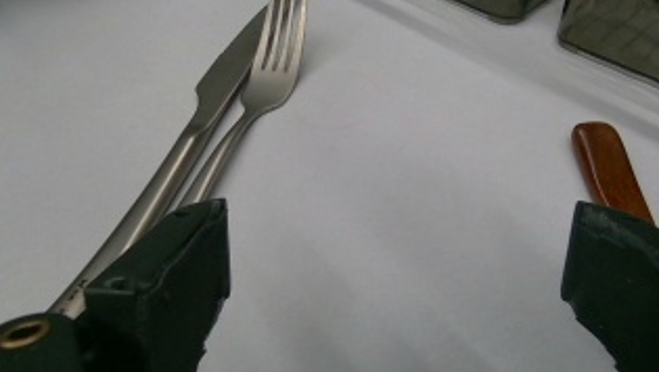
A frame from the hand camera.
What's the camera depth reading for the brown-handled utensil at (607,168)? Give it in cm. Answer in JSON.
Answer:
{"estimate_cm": 15}
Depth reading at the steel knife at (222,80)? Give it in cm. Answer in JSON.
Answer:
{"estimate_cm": 21}
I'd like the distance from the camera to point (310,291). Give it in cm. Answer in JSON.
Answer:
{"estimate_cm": 14}
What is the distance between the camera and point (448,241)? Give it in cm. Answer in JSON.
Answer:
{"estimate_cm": 15}
